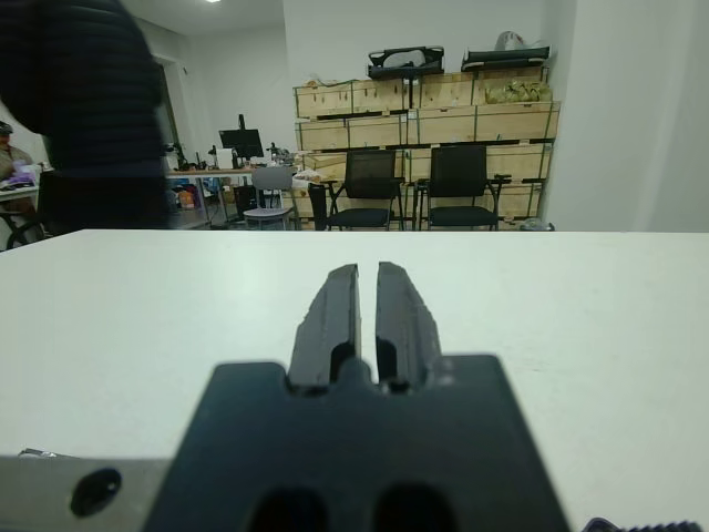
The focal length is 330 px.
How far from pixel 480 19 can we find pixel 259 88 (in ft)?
10.081

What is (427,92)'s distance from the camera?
324.0cm

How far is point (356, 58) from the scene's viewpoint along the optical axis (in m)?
3.604

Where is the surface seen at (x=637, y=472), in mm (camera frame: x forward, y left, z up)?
(161, -136, -94)

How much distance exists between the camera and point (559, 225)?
286.0 centimetres

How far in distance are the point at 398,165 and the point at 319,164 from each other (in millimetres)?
989

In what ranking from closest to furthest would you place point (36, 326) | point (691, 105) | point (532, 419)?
point (532, 419) < point (36, 326) < point (691, 105)

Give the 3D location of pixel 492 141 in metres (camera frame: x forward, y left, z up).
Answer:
(3.128, -1.205, 1.363)

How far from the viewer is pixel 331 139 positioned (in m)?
3.702

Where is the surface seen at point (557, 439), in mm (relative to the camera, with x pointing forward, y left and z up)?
(183, -108, -87)

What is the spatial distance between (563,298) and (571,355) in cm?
11.3

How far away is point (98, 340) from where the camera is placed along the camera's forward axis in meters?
0.307

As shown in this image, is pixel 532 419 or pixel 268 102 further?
pixel 268 102

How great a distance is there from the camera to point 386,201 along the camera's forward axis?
3.278 metres

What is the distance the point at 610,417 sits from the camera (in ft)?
0.643

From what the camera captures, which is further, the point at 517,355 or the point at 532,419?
the point at 517,355

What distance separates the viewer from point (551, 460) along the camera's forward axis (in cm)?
17.1

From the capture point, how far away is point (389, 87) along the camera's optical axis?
10.953ft

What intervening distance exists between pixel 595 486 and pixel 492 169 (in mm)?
3402

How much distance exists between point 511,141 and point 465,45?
1.125 metres

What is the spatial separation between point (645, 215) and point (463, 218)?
3.915ft

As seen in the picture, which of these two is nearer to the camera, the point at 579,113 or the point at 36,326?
the point at 36,326

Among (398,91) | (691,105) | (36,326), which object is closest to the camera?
(36,326)
